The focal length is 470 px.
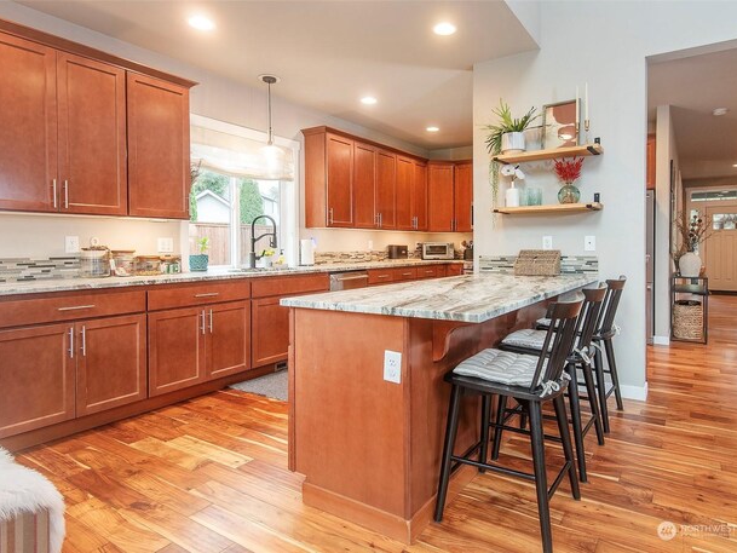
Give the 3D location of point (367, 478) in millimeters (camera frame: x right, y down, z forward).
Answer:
(-5, 793, 1864)

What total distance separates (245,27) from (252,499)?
2.96 metres

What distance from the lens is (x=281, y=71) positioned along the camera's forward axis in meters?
4.10

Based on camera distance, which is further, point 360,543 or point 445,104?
point 445,104

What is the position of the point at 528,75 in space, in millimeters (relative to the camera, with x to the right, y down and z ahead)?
(1244, -1566, 3718)

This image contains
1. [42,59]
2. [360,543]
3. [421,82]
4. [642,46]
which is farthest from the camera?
[421,82]

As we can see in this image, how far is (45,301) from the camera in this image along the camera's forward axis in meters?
2.56

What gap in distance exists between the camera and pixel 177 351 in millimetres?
3258

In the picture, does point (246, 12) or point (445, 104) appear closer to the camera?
point (246, 12)

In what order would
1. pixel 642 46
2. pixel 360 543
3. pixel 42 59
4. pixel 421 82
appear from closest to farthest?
pixel 360 543, pixel 42 59, pixel 642 46, pixel 421 82

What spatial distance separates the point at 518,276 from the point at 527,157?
2.91 ft

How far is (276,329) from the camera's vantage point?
403 centimetres

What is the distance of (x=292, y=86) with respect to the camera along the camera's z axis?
14.7 ft

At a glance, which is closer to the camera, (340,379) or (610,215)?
(340,379)

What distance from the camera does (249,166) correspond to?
14.9ft

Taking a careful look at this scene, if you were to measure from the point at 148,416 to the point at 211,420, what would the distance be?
450 millimetres

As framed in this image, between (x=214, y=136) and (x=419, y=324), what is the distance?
3.20m

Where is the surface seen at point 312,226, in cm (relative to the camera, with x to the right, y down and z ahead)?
(-60, -54, 512)

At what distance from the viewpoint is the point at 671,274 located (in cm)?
565

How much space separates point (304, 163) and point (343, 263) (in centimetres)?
126

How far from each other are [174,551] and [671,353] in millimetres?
4948

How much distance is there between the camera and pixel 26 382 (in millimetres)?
2506

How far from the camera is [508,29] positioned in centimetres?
331
